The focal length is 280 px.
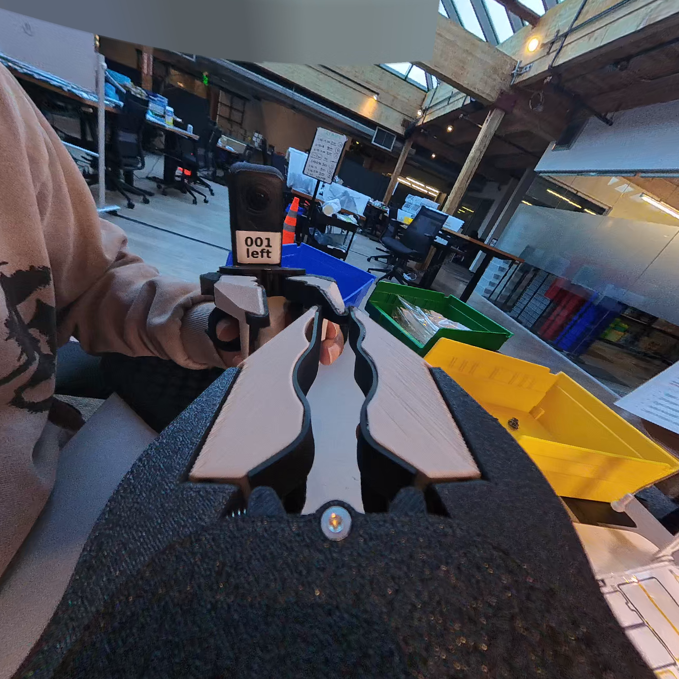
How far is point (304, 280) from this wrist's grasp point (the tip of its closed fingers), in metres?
0.06

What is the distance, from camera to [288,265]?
68.6 cm

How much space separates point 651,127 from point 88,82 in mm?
6146

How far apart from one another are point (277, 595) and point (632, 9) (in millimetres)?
5430

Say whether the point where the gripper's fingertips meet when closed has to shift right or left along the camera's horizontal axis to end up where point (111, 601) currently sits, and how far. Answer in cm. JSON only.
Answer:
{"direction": "left", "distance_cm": 3.4}

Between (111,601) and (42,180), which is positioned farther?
(42,180)

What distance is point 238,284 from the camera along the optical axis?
0.541 ft

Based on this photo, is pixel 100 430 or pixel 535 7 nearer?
pixel 100 430

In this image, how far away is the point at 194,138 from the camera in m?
3.81

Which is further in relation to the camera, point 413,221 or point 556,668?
point 413,221

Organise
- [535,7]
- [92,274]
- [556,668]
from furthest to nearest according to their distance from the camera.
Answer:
[535,7] → [92,274] → [556,668]

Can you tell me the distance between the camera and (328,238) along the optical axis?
109.31 inches

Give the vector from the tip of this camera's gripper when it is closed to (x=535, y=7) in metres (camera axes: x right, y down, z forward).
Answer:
(2.768, -4.675, 3.868)

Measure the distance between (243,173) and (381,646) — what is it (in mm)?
264

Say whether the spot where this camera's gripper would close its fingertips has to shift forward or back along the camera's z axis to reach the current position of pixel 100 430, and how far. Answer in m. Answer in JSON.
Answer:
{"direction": "forward", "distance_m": 0.106}

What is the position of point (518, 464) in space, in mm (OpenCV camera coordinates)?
(41, 29, 66)

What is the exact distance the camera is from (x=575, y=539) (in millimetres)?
53

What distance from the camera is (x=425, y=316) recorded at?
2.336ft

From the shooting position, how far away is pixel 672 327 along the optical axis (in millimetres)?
3449

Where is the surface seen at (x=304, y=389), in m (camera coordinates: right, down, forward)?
(-0.012, 0.017, 0.098)

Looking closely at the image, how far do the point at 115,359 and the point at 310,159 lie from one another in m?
2.25

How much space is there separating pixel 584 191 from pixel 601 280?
163.8 cm

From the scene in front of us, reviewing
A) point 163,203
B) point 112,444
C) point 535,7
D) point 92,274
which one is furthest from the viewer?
point 535,7

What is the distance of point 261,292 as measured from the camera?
14.8cm

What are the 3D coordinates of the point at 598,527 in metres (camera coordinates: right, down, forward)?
(0.332, 0.241, 0.365)

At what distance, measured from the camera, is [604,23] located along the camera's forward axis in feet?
10.53

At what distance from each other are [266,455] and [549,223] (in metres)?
6.36
